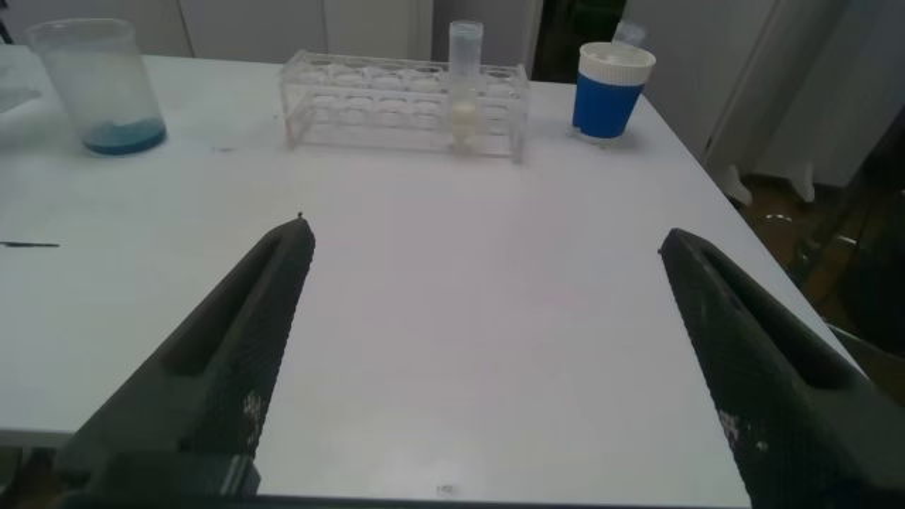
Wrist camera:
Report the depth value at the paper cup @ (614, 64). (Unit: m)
0.453
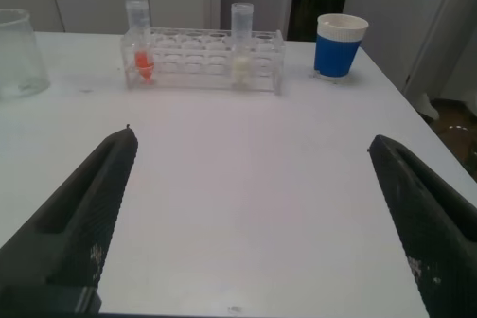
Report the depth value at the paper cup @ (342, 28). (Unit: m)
0.456
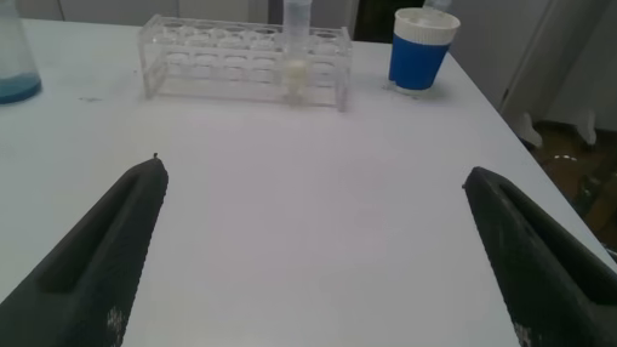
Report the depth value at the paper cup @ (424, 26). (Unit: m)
0.454
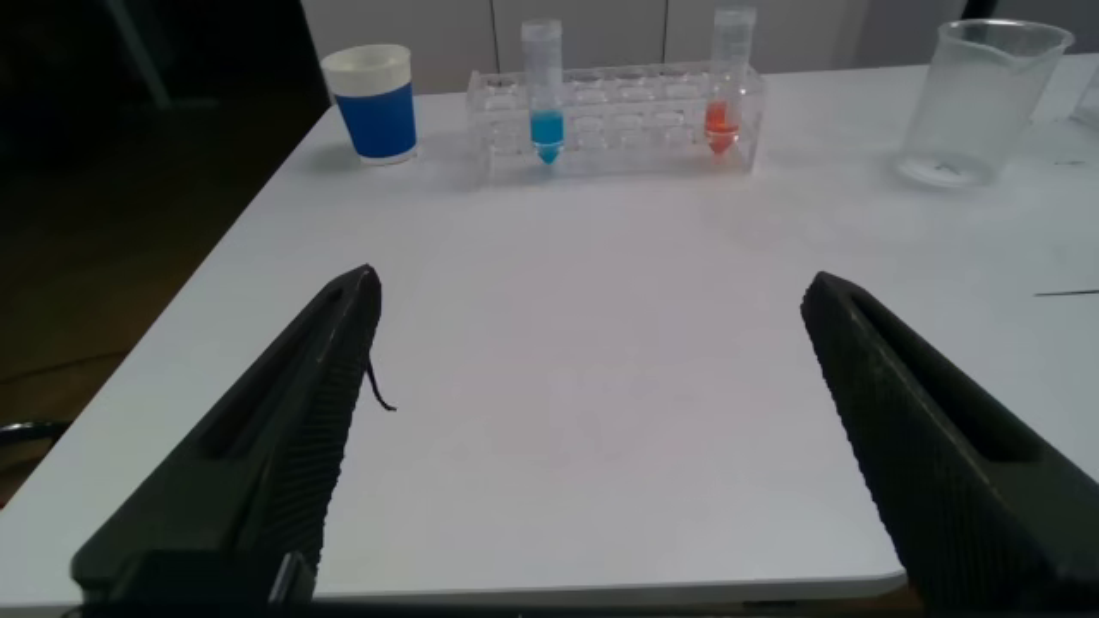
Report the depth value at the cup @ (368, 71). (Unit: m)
0.460
